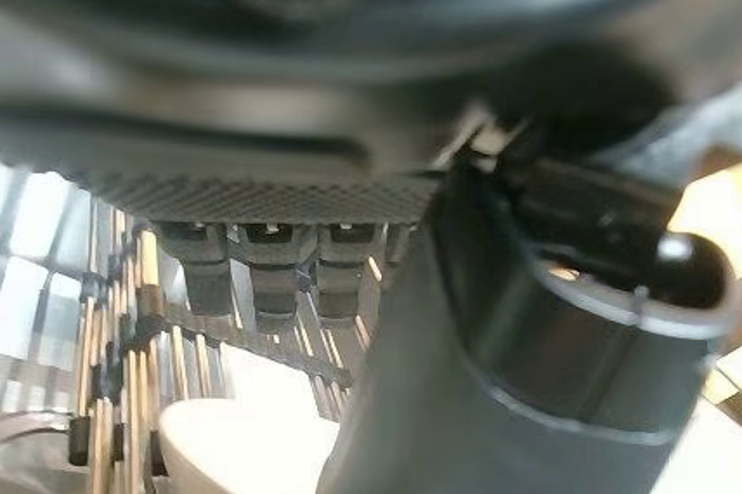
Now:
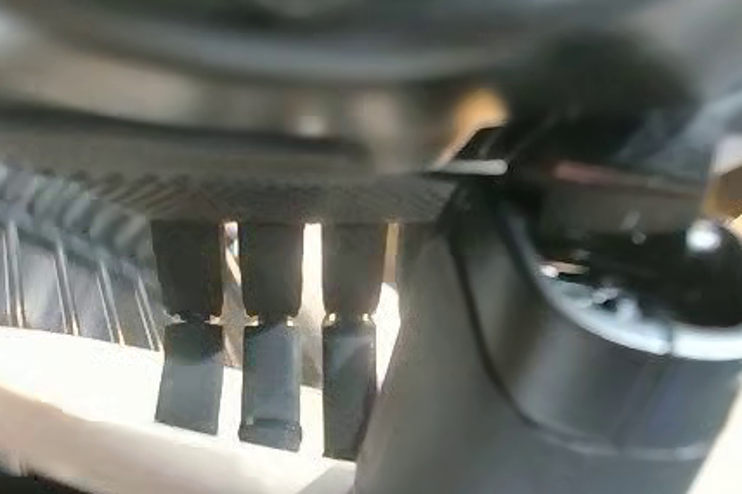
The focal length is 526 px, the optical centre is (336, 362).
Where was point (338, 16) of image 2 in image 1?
on the gripper
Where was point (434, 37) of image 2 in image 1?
on the gripper
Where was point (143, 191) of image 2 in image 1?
on the gripper
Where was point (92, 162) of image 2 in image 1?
on the gripper
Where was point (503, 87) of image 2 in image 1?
on the gripper
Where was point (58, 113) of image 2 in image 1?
on the gripper
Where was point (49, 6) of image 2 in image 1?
on the gripper
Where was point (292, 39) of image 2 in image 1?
on the gripper
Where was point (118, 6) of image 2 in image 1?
on the gripper
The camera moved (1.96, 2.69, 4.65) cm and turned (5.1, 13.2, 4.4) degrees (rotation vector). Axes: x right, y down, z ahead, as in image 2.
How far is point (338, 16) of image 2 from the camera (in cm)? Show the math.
Same point in image 1: it moves with the camera, so can't triangulate
Depth ≈ 4.5 cm
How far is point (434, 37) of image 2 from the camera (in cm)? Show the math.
Same point in image 1: it moves with the camera, so can't triangulate
Depth ≈ 4.6 cm
